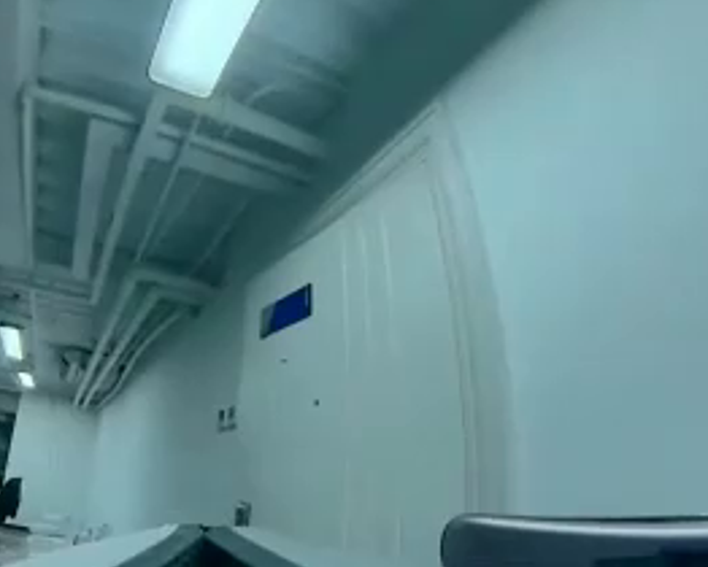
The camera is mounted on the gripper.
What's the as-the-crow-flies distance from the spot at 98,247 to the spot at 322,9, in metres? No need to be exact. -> 1.6 m.
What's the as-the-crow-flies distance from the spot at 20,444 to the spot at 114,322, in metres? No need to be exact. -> 2.4 m.
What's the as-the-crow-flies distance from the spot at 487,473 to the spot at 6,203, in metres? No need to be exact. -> 2.0 m.
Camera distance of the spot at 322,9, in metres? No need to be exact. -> 1.2 m.
